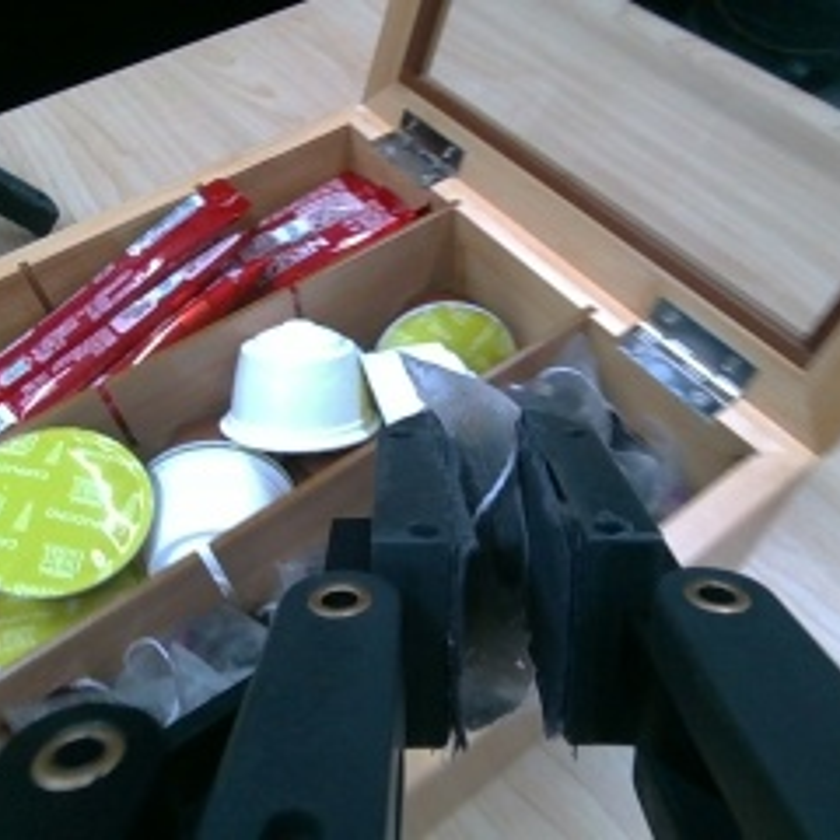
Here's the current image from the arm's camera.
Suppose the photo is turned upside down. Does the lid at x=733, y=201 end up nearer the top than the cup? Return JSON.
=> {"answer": "no"}
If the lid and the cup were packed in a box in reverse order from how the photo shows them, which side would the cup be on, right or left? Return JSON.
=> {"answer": "right"}
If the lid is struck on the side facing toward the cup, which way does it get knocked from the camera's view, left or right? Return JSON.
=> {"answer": "right"}
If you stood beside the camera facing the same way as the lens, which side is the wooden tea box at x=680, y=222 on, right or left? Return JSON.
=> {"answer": "right"}
